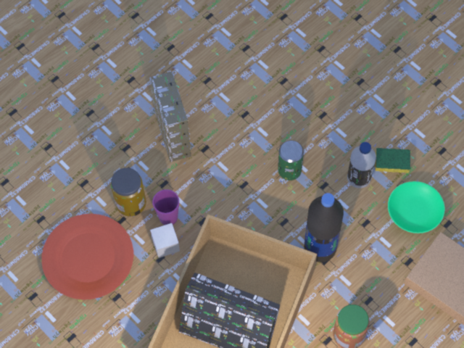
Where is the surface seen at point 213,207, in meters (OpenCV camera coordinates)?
(-0.050, 0.091, 2.996)

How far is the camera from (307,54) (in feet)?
10.505

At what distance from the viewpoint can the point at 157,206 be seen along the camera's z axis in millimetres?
2940

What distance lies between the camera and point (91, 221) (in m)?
2.971

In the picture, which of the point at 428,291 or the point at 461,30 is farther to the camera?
the point at 461,30

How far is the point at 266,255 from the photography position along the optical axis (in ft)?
9.613

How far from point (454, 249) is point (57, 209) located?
1.064 m

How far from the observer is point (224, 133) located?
309.5 cm

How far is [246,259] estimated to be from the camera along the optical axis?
292.8 centimetres

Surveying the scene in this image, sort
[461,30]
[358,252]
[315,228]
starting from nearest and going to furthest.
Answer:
[315,228], [358,252], [461,30]

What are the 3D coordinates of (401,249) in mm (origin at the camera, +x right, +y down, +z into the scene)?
(450, 199, 2938)

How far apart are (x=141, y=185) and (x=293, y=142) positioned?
16.61 inches

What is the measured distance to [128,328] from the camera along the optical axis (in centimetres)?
285.2

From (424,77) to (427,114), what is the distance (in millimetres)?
120

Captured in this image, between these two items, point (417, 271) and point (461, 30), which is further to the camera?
point (461, 30)

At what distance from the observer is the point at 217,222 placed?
112.53 inches

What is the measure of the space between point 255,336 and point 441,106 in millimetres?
892

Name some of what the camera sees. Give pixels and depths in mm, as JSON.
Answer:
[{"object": "box", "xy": [227, 315], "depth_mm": 2716}, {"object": "can", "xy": [290, 159], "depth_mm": 2920}]
